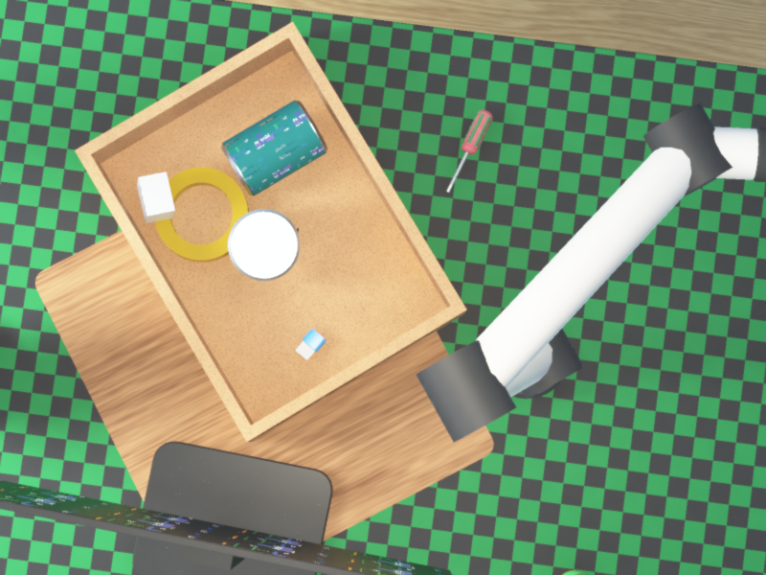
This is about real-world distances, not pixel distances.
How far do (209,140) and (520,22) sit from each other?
1031 mm

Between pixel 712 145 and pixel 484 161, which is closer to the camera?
pixel 712 145

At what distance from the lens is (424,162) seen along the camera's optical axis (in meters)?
2.24

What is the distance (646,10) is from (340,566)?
5.260 feet

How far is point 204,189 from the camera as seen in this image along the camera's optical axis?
2.23 meters

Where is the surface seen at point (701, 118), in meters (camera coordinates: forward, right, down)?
(1.985, 0.345, -0.183)

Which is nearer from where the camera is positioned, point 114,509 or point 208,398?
point 114,509

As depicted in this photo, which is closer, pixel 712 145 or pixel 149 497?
pixel 712 145

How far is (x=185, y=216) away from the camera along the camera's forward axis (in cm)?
223.2

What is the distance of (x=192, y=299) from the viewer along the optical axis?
7.294 feet

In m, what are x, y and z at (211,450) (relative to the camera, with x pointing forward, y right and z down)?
(2.201, -0.206, 0.196)

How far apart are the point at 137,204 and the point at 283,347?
25.0 cm

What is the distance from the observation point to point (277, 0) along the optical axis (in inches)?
123.34

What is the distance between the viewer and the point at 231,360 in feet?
7.27

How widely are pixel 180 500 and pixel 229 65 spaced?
1.714 ft

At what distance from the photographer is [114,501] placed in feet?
7.24

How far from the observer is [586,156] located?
2239 mm
